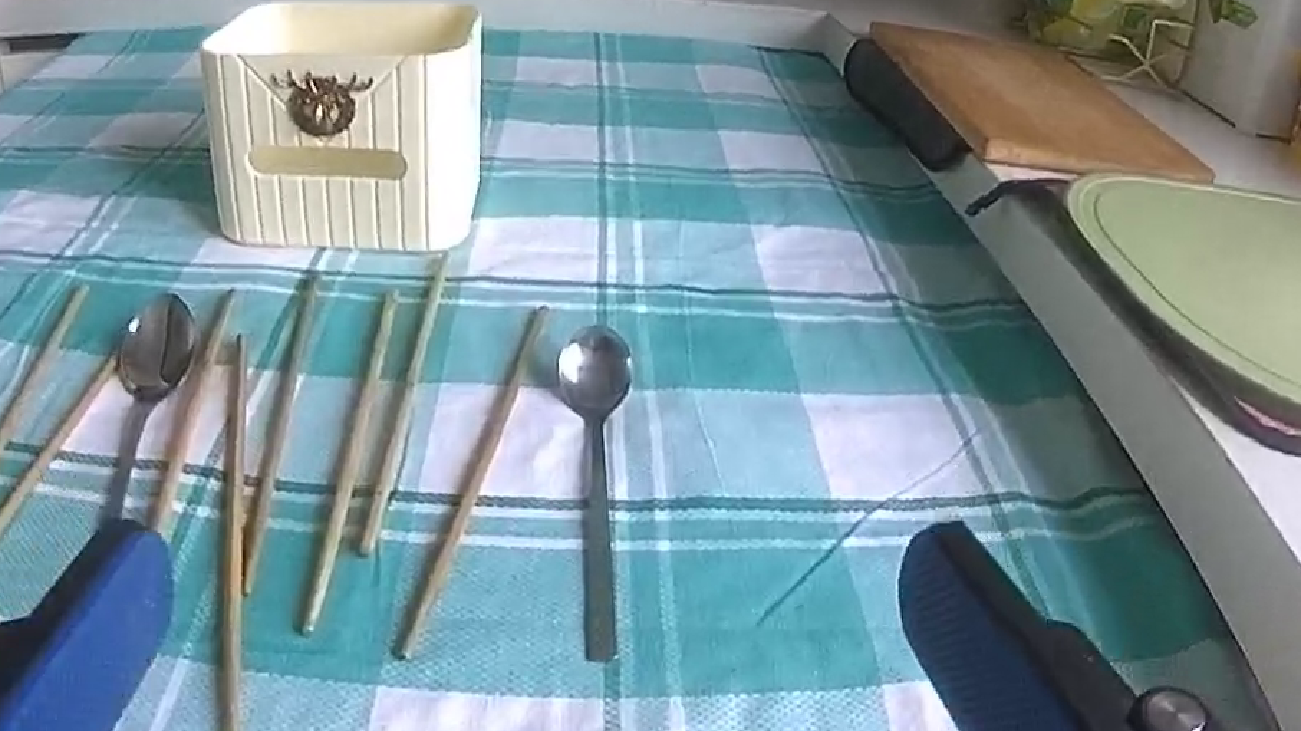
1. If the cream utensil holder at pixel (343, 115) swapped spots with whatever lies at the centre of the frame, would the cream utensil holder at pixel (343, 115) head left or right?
right
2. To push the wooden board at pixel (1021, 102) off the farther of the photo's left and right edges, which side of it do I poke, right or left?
right
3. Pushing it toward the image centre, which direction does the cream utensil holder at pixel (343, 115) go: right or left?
right
